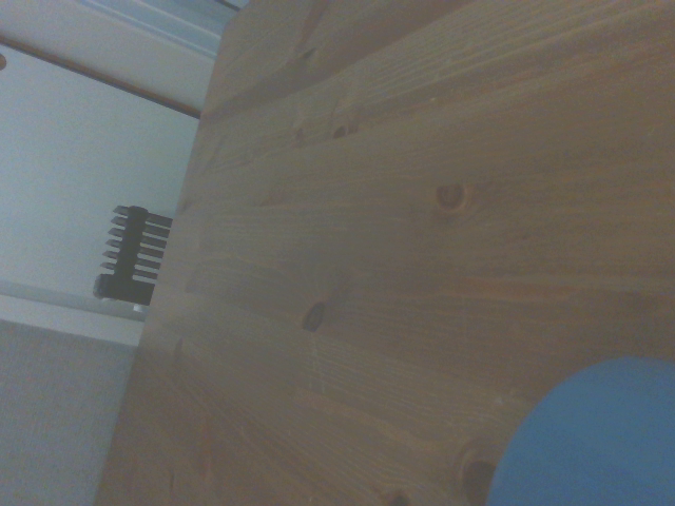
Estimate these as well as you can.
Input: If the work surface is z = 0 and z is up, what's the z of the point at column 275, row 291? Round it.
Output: approx. 0 centimeters
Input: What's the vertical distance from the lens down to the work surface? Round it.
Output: approx. 19 centimeters
